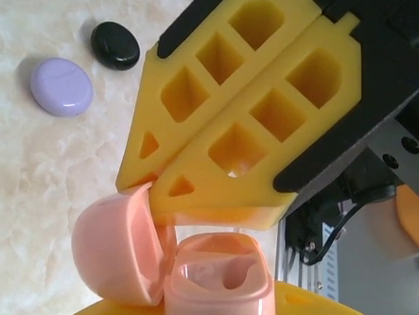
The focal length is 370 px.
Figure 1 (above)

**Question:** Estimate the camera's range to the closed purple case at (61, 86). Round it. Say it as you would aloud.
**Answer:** twenty-nine centimetres

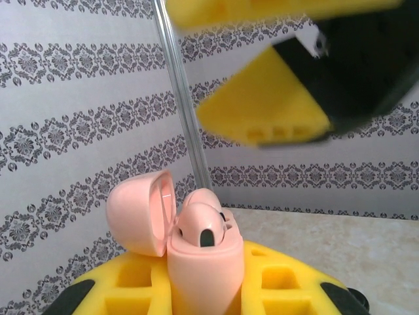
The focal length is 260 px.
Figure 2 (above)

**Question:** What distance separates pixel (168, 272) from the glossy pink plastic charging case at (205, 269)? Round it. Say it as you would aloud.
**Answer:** one centimetre

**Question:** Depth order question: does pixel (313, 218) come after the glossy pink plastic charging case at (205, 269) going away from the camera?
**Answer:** yes

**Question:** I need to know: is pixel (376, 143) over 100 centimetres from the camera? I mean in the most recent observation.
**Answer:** no

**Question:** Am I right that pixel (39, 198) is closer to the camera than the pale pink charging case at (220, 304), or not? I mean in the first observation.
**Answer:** no

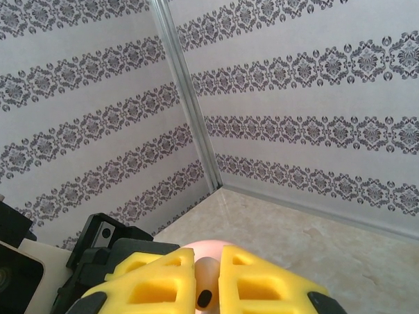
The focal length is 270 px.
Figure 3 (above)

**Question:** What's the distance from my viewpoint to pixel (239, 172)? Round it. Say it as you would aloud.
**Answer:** eighty-seven centimetres

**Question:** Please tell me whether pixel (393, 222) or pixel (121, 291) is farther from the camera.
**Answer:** pixel (393, 222)

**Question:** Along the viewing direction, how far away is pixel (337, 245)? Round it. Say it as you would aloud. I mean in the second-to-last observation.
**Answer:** fifty-two centimetres

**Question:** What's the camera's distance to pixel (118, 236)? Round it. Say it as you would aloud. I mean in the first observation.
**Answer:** six centimetres

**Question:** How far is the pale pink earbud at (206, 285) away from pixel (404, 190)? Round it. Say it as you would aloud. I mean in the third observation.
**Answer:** fifty-seven centimetres

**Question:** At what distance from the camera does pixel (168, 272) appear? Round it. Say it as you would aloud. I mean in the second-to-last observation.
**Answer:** six centimetres

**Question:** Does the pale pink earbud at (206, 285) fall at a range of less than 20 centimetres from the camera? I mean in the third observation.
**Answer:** yes

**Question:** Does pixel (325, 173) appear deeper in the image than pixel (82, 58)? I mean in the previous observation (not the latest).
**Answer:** yes

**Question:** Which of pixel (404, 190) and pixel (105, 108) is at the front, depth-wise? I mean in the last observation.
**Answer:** pixel (404, 190)

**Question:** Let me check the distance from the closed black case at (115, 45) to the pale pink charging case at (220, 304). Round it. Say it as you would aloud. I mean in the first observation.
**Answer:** thirty-three centimetres

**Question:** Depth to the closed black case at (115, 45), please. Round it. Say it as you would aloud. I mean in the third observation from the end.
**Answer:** thirty-five centimetres

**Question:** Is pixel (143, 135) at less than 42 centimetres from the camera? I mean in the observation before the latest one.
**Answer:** no

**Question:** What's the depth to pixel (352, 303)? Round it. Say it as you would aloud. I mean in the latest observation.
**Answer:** forty-four centimetres

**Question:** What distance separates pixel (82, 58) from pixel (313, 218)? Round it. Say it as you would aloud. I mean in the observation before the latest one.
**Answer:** sixty-four centimetres

